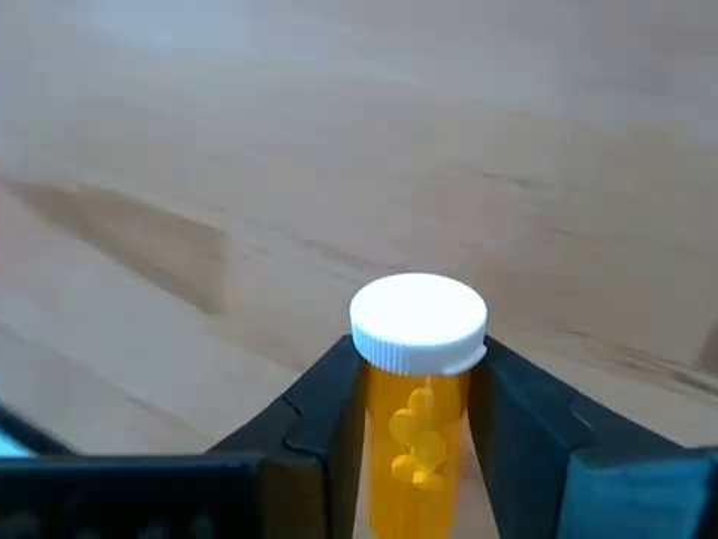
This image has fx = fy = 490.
- the spot at pixel (195, 247) depth (from camera): 15.4 centimetres.
- the spot at pixel (166, 96) depth from viewpoint: 14.2 centimetres.
- front-most of the spot at pixel (281, 379), the spot at pixel (347, 457): The spot at pixel (347, 457).
- viewer distance to the spot at pixel (89, 33): 14.9 centimetres.
- the spot at pixel (159, 189) distance from viewpoint: 15.4 centimetres.
- estimated depth of the spot at pixel (108, 51): 14.7 centimetres.
